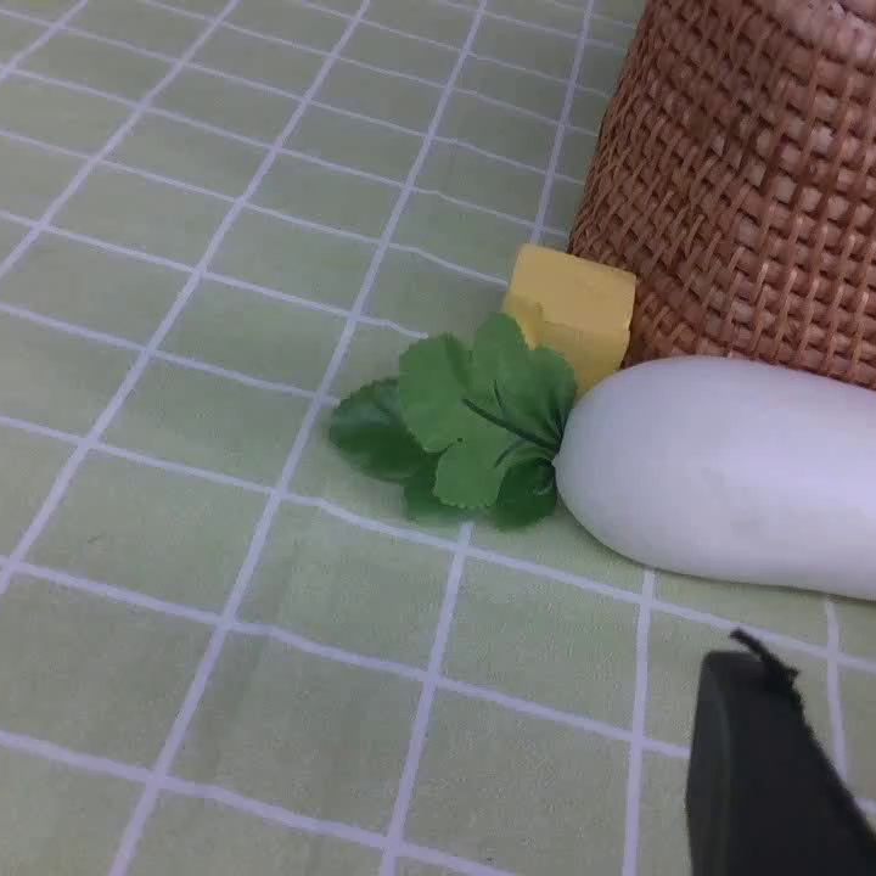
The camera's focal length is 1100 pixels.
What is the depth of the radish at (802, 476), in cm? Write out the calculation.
Real span ~ 5.1 cm
Opposite edges: (784, 587), (819, 377)
Apparent span = sqrt((819 - 784)**2 + (587 - 377)**2) = 213 px
Depth = focal length * real span / apparent span = 1100 * 5.1 / 213 = 26.3 cm
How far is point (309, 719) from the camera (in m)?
0.222
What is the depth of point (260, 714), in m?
0.220
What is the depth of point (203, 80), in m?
0.395
